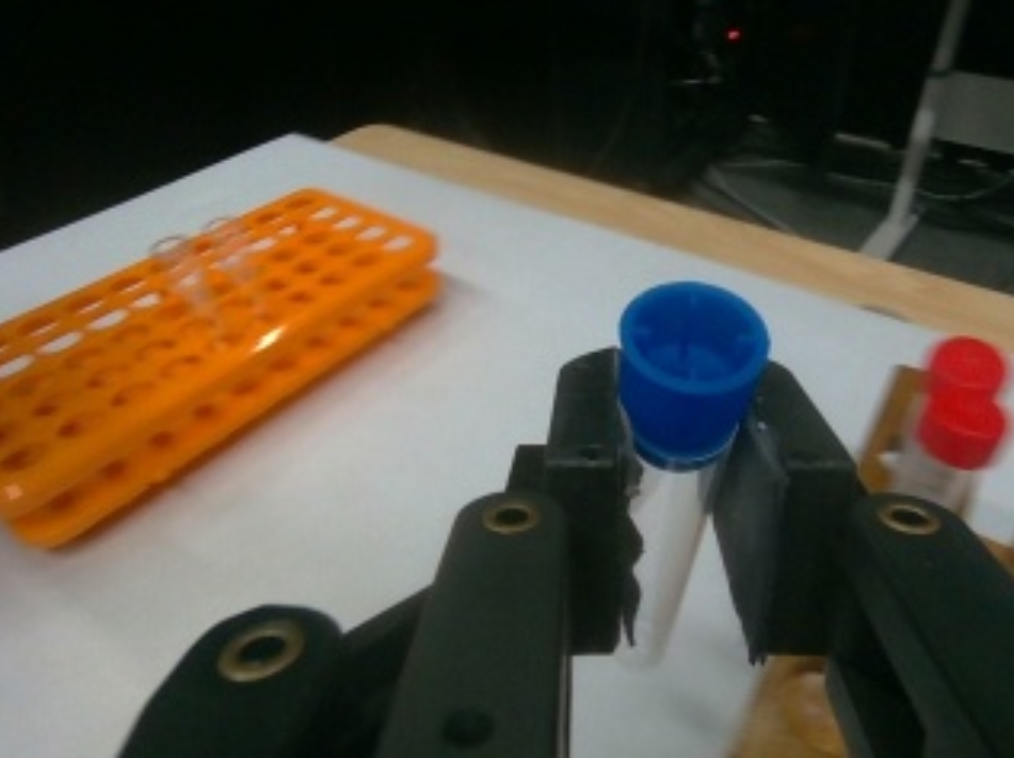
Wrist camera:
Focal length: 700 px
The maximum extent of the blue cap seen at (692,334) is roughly 0.02 m.
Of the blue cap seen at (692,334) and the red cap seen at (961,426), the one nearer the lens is the blue cap.
